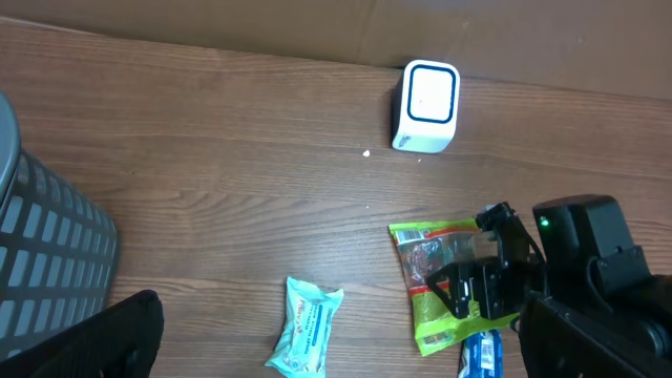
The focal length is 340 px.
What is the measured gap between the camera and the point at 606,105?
65.6 centimetres

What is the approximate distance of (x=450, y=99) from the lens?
0.519 metres

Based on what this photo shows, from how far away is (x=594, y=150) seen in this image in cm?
62.1

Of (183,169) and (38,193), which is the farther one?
(183,169)

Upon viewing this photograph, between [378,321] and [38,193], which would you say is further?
[378,321]

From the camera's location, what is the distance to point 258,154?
1.735 ft

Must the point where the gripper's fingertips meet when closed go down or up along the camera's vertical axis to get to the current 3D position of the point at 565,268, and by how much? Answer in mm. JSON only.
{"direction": "down", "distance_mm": 40}

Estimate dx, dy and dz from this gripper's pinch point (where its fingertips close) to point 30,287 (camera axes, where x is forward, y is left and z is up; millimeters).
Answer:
(169, 239, -42)

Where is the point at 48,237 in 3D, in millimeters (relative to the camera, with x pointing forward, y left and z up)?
(282, 241, -40)

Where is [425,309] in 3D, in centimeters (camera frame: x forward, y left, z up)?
(47.7, -12.4, -16.7)

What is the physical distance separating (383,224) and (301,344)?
8.19 inches

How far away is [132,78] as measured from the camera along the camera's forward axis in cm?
53.8

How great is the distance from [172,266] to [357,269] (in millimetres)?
257

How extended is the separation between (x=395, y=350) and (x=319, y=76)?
44.8 cm

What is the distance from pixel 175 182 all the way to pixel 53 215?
0.217 metres

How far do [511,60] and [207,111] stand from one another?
0.520 meters

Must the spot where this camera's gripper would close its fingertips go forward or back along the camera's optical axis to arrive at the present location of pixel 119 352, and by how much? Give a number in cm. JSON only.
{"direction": "back", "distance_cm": 1.8}

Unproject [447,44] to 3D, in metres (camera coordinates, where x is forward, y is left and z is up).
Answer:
(0.557, -0.181, 0.239)

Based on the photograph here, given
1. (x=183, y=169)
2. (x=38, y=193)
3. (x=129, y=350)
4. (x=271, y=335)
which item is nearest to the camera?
(x=129, y=350)

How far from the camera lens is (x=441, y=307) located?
47.7 centimetres

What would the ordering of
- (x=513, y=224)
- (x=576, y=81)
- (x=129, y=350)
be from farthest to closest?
(x=576, y=81), (x=513, y=224), (x=129, y=350)

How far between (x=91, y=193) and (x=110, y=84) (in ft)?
0.586

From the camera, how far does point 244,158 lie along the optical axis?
0.525m

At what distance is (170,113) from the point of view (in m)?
0.529

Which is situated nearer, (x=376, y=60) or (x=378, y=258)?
(x=378, y=258)

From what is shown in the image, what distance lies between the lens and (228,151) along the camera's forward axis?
20.63 inches

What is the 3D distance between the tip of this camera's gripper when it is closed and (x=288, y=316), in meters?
0.374
